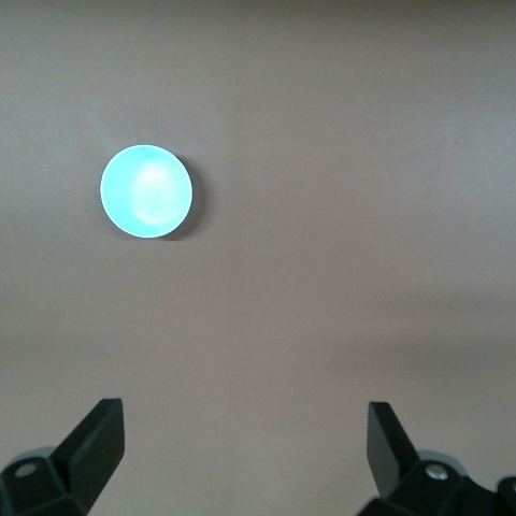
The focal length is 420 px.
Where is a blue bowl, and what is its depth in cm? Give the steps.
Pixel: (146, 188)
Endpoints: (146, 145), (146, 237)
Size in the image = 237 - 145 = 92 px
Actual size ~ 12.1 cm
Distance = focal length * actual size / size in the image = 420 * 12.1 / 92 = 55.2 cm
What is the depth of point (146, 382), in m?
0.62
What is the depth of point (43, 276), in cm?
60.0
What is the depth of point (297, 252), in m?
0.59
